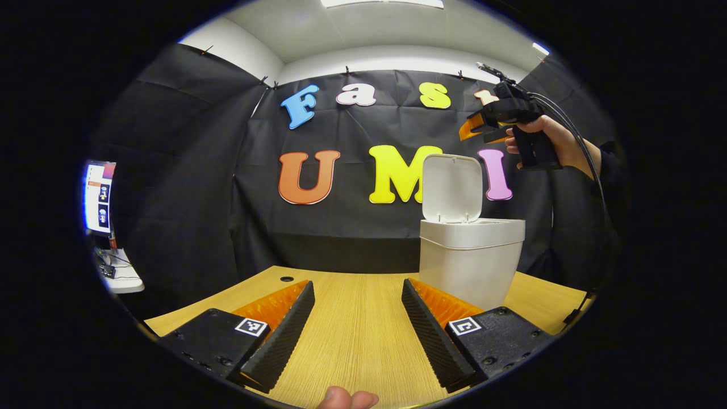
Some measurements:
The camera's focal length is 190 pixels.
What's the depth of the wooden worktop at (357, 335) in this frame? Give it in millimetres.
296
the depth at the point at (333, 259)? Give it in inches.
28.0
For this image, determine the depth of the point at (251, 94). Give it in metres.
0.764
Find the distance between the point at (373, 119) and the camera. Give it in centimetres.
81.1
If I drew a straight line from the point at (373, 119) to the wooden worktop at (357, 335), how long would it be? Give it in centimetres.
96.5
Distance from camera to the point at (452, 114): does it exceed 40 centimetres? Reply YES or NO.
YES
